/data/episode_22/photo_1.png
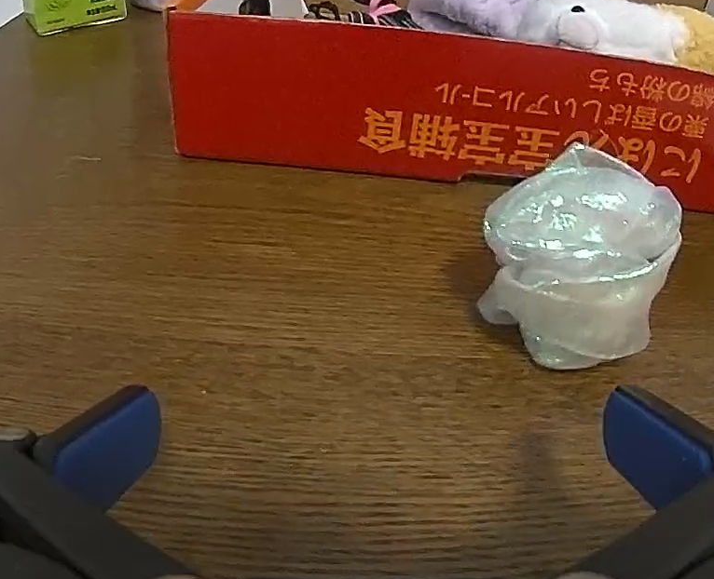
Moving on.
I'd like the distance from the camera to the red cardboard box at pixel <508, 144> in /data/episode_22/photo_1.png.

Roughly 29.0 centimetres

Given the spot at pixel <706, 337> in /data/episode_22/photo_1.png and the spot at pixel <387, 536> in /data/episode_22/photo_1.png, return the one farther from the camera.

The spot at pixel <706, 337> in /data/episode_22/photo_1.png

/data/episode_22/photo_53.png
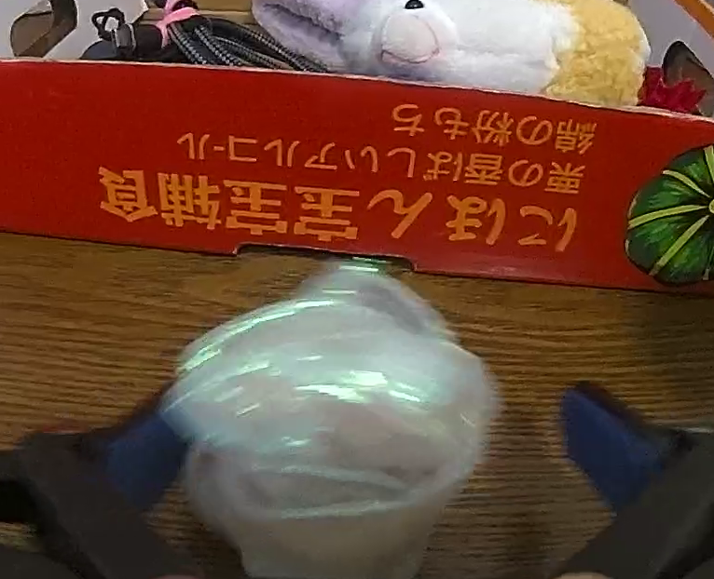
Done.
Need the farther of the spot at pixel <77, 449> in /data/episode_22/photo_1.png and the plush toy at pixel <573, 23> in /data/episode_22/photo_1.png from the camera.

The plush toy at pixel <573, 23> in /data/episode_22/photo_1.png

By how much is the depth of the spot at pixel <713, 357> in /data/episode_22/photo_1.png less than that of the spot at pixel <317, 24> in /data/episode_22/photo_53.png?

10.3 centimetres

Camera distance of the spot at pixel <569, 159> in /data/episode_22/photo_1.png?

Roughly 21.7 centimetres

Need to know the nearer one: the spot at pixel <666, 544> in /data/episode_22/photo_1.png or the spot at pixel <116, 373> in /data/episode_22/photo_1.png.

The spot at pixel <666, 544> in /data/episode_22/photo_1.png

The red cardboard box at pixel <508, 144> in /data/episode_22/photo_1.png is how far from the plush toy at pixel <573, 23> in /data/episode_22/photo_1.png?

Roughly 7.5 centimetres

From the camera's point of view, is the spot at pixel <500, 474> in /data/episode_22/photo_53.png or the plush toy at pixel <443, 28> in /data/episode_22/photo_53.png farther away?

The plush toy at pixel <443, 28> in /data/episode_22/photo_53.png

